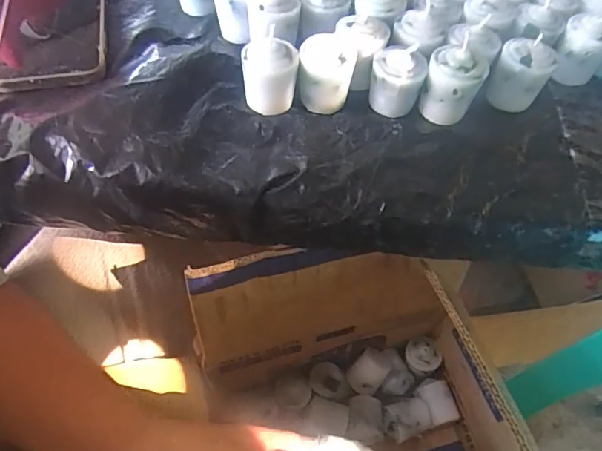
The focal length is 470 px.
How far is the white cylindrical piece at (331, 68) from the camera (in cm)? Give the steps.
Edges: (327, 33), (327, 114)
Physical size ~ 5.6 cm
Apparent size = 114 - 33 = 81 px
Depth = focal length * physical size / apparent size = 470 * 5.6 / 81 = 32.5 cm
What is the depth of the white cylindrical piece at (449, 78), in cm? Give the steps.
Edges: (468, 32), (421, 114)
Physical size ~ 6.5 cm
Apparent size = sqrt((468 - 421)**2 + (114 - 32)**2) = 95 px
Depth = focal length * physical size / apparent size = 470 * 6.5 / 95 = 32.2 cm
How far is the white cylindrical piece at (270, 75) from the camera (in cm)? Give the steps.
Edges: (270, 25), (281, 114)
Physical size ~ 6.1 cm
Apparent size = sqrt((281 - 270)**2 + (114 - 25)**2) = 90 px
Depth = focal length * physical size / apparent size = 470 * 6.1 / 90 = 31.9 cm
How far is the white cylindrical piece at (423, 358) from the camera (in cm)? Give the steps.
Edges: (423, 336), (423, 376)
Physical size ~ 4.4 cm
Apparent size = 376 - 336 = 40 px
Depth = focal length * physical size / apparent size = 470 * 4.4 / 40 = 51.7 cm
